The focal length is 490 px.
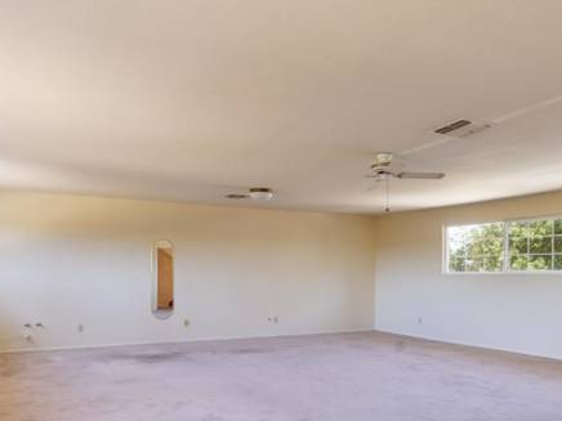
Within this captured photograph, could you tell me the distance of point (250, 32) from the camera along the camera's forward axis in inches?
95.2

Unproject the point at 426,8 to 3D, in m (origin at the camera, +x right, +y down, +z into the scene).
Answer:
(0.63, -0.86, 2.17)

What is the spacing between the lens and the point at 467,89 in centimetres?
308

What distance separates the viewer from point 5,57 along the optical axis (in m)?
2.75

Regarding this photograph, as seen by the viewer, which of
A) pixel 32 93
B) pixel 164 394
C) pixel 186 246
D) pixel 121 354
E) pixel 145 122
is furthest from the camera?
pixel 186 246

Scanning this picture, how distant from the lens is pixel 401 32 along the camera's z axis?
7.85 feet

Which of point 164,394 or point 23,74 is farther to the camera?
point 164,394

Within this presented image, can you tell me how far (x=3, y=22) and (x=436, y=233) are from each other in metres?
7.61

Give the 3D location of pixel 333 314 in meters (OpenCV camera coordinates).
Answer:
(1.06, 2.11, 9.68)

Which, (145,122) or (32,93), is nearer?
(32,93)

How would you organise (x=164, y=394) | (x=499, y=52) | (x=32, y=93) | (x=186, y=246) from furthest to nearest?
(x=186, y=246) > (x=164, y=394) > (x=32, y=93) > (x=499, y=52)

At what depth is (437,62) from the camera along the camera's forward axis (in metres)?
2.70

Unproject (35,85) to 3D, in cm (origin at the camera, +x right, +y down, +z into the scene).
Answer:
(-150, -75, 315)

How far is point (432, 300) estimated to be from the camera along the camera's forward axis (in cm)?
864

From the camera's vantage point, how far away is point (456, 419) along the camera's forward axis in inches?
153

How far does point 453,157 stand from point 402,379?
251 centimetres

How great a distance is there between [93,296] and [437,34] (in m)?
6.80

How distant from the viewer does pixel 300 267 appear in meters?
9.46

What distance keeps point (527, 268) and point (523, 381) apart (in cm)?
243

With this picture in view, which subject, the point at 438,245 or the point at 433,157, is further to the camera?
the point at 438,245

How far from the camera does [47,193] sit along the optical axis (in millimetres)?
7508

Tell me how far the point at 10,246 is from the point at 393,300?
6704mm

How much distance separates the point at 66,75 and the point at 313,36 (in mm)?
1495
